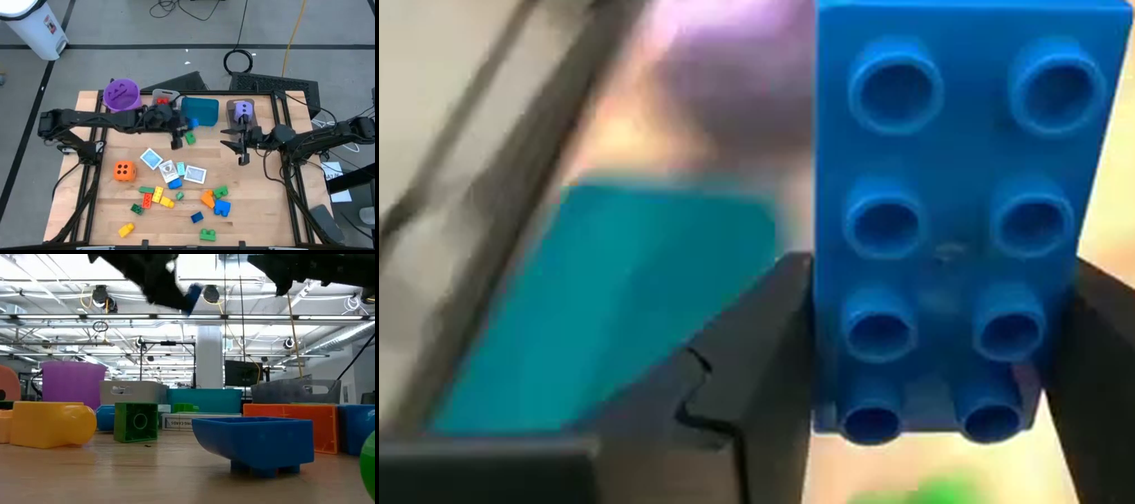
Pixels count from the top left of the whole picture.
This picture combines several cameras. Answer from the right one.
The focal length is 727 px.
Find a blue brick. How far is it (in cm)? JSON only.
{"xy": [964, 164], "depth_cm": 7.8}
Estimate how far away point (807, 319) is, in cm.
8.7
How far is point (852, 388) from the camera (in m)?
0.093
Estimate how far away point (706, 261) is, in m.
0.383
